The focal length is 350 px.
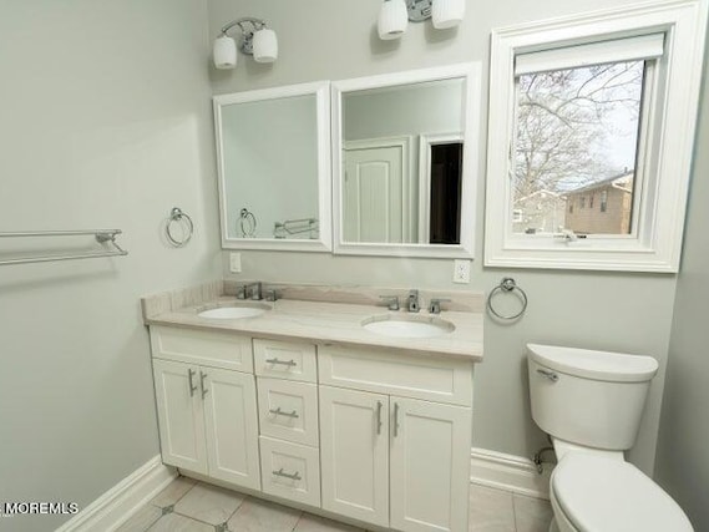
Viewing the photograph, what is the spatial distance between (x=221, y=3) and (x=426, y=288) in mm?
1771

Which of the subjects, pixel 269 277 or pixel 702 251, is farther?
pixel 269 277

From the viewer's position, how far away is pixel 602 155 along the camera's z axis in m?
1.48

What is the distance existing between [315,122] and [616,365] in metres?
1.63

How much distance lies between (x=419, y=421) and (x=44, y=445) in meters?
1.29

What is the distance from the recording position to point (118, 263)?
1.43 metres

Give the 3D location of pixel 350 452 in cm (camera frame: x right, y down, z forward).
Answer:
(-1, 70, 131)

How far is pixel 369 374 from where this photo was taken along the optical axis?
1.25m

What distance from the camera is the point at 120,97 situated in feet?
4.59

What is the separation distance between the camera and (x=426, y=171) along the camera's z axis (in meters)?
1.60

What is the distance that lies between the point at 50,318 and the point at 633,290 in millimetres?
2159

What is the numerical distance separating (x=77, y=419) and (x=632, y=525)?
1788 millimetres

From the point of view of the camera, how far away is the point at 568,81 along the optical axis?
1.48 metres

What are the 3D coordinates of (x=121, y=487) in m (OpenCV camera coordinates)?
(-0.97, 0.93, 1.46)

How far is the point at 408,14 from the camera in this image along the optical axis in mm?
1494

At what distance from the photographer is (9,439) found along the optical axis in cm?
110

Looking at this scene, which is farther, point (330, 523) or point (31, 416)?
point (330, 523)

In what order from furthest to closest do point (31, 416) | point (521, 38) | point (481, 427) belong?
point (481, 427) → point (521, 38) → point (31, 416)

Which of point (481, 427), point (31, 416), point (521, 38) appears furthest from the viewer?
point (481, 427)

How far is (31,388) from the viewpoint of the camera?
115 cm

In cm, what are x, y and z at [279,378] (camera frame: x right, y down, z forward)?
(-29, 44, 137)

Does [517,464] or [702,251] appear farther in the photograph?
[517,464]

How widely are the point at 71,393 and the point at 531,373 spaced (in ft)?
5.80
